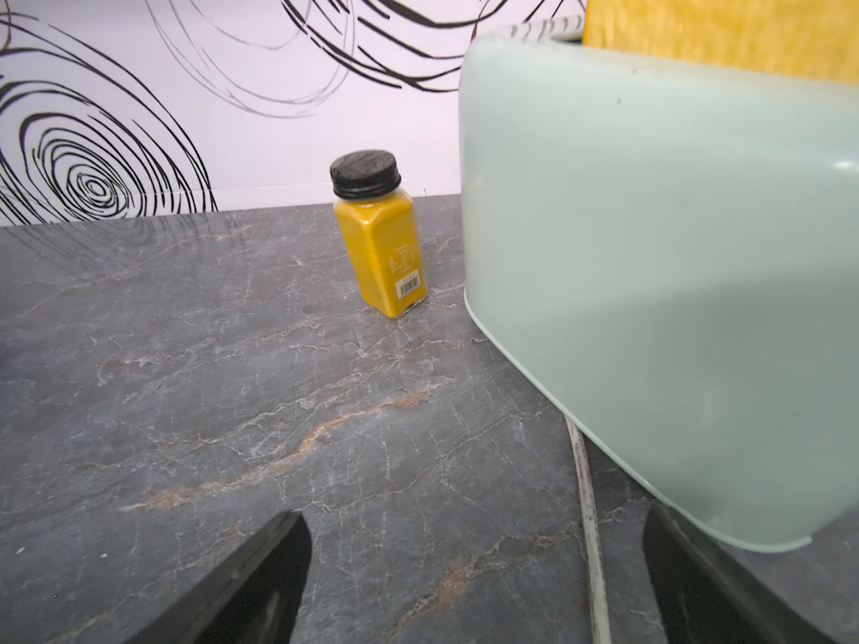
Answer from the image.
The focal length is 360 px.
Operator: In this photo, is the yellow spice bottle on the right or the left side of the gripper?
Robot: left
Operator: With the yellow spice bottle as the reference, is the mint toaster to its left or right in the image?
Robot: right
Operator: Camera-relative depth: does the yellow spice bottle move closer or farther to get to the mint toaster?
Robot: closer
